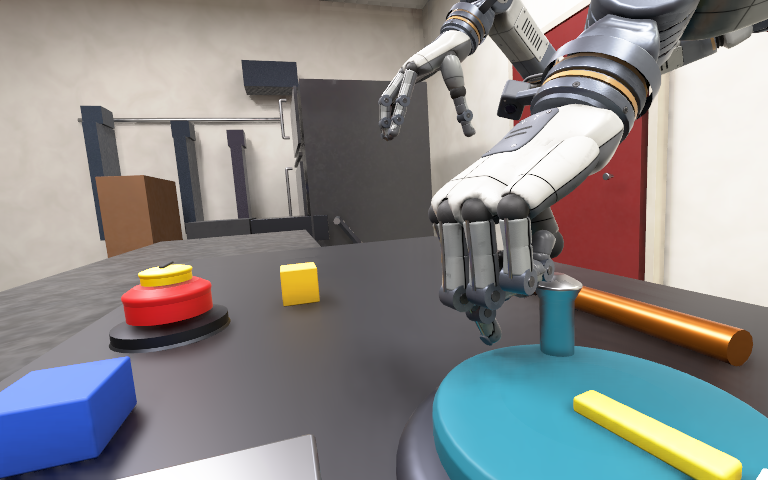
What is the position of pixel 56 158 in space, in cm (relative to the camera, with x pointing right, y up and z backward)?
(-356.5, 88.7, -388.9)

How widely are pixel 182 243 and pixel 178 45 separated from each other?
363.3 cm

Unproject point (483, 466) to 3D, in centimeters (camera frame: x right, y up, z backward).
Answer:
(3.9, -8.8, -13.9)

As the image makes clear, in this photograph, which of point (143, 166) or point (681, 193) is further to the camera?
point (143, 166)

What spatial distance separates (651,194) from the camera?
78.47 inches

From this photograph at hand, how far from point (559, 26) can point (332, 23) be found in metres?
3.044

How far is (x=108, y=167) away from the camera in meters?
3.782

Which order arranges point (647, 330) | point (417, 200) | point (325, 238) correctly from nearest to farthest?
point (647, 330)
point (325, 238)
point (417, 200)

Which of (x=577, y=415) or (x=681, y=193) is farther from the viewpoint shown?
(x=681, y=193)

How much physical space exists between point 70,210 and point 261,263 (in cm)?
446.1

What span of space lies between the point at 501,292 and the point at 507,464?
0.267 feet

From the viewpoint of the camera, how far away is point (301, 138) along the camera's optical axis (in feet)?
10.077

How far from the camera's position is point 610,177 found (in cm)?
211.3

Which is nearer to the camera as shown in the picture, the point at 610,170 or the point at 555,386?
the point at 555,386

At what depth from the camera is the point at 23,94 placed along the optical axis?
3759 millimetres

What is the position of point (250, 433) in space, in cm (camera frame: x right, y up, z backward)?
(-8.3, -12.1, -22.3)

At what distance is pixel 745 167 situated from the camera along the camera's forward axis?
1645 mm

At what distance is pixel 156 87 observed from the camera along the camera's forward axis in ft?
13.383

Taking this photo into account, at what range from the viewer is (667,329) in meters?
0.299

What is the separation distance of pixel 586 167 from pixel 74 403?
1.008ft

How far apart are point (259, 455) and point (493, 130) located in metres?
3.756

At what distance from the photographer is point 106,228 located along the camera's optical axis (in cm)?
273.1

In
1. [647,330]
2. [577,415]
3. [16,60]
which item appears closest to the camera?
[577,415]
